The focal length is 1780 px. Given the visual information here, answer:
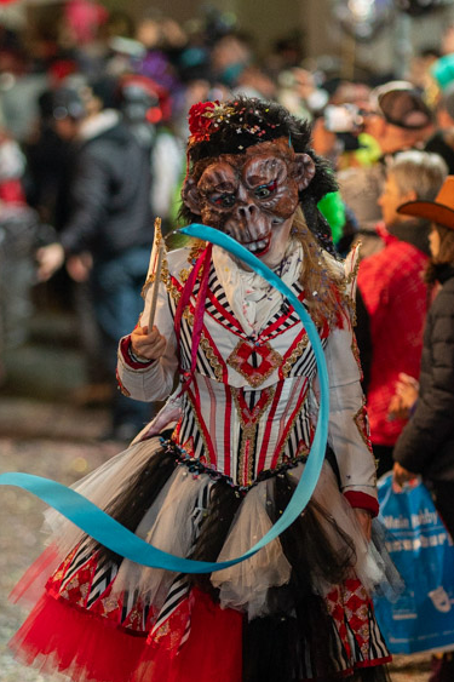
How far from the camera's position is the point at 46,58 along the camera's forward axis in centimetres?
1899

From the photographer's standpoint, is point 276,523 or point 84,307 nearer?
point 276,523

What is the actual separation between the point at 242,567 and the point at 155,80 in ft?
35.6

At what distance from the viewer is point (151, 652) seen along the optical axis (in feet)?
14.8

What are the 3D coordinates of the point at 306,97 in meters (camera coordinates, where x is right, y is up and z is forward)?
(0.41, 1.25, 9.21)

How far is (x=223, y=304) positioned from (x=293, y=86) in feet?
24.3

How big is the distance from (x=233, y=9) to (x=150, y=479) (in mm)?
20467

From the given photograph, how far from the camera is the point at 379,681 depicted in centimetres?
466

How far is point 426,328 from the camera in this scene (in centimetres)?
572

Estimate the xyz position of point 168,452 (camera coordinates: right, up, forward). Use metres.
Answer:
(-0.15, -0.30, 4.73)

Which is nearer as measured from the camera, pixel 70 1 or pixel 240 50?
pixel 240 50

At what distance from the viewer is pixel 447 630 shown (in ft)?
18.8

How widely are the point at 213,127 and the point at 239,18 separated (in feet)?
66.6

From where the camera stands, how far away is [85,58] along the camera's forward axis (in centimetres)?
1744

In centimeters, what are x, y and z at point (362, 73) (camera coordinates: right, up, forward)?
(105, 207, 1390)

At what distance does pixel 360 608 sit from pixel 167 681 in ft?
1.79

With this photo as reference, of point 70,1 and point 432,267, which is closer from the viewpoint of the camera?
point 432,267

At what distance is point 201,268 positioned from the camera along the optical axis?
15.3ft

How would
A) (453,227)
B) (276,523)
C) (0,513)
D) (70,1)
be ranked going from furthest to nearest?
(70,1) > (0,513) > (453,227) > (276,523)

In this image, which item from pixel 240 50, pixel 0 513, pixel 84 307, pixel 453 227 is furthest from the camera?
pixel 240 50

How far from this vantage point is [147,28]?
56.2ft

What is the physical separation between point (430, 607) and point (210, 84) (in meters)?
9.10

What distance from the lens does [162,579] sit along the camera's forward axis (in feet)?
15.0
